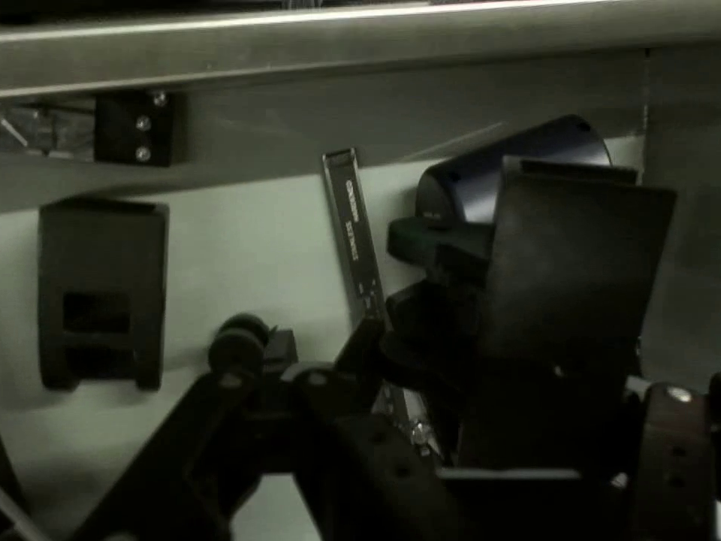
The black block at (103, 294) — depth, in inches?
8.1 inches
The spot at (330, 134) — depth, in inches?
10.2 inches
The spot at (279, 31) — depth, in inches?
6.9 inches
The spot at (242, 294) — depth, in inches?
10.4 inches
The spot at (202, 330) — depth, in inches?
10.3 inches
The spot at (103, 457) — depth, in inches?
10.3 inches
